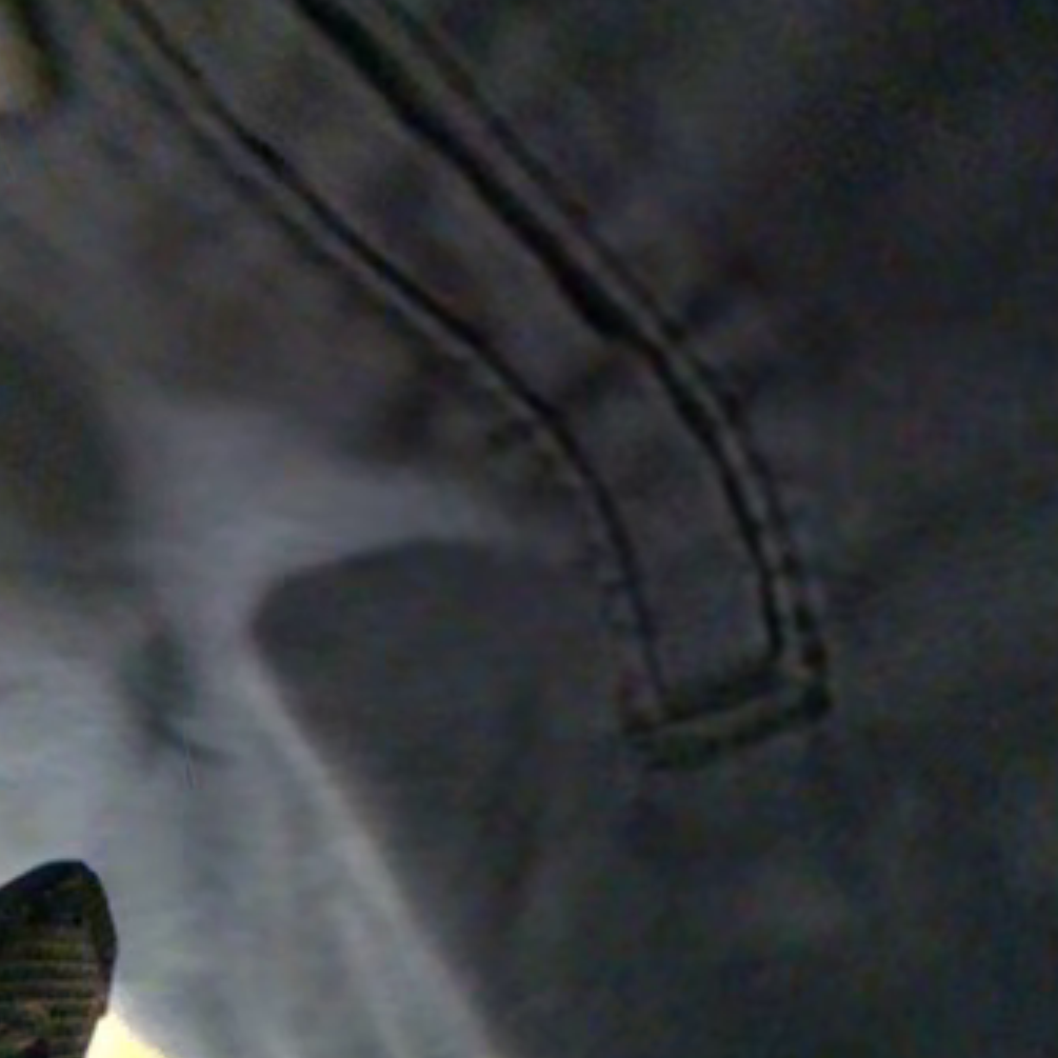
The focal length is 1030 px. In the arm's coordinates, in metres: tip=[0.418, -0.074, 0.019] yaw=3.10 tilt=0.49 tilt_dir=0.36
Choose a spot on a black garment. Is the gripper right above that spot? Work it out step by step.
Black garment: at (683, 491)
Spot straight below the gripper: (719, 680)
Offset right in the picture ≈ -0.007 m
Offset up in the picture ≈ 0.022 m
Picture right, in the arm's axes = (cos(yaw), sin(yaw)) = (cos(3.10), sin(3.10)) = (-0.999, 0.042)
Picture up, in the arm's axes = (-sin(yaw), cos(yaw)) = (-0.042, -0.999)
Move = offset right × picture right + offset up × picture up = -0.007 × (-0.999, 0.042) + 0.022 × (-0.042, -0.999) = (0.006, -0.022) m
Target = tip + move = (0.418, -0.074) + (0.006, -0.022) = (0.424, -0.096) m
Length of the move = √(0.006² + (-0.022)²) = 0.023 m
Lined up (within 0.02 m)? 0.023 ≥ 0.02, so no
